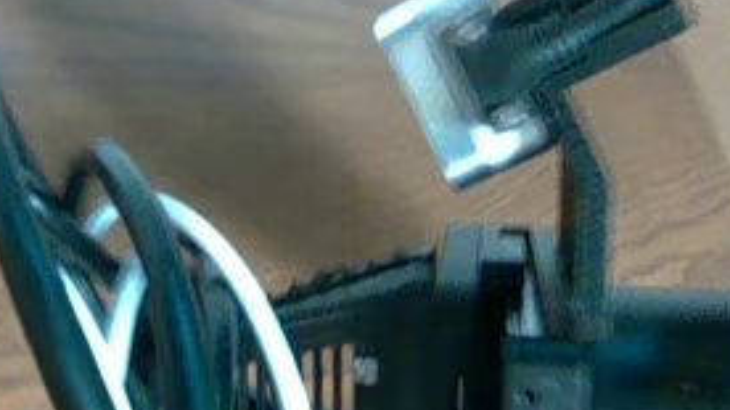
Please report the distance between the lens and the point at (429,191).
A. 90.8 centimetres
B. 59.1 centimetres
B. 59.1 centimetres
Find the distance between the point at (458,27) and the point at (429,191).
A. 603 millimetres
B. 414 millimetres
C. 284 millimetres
B. 414 millimetres
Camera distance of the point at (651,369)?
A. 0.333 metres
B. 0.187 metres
B. 0.187 metres
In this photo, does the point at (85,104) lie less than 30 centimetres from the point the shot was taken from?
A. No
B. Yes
A. No
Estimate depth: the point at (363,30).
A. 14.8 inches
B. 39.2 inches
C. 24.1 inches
C. 24.1 inches
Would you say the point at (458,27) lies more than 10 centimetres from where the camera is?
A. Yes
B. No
A. Yes
